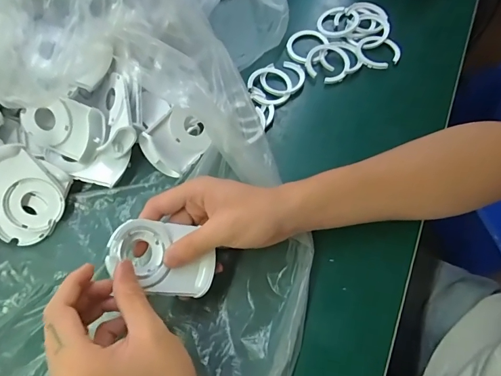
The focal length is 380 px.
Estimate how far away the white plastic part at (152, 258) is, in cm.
30.3
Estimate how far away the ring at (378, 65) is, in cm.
45.3
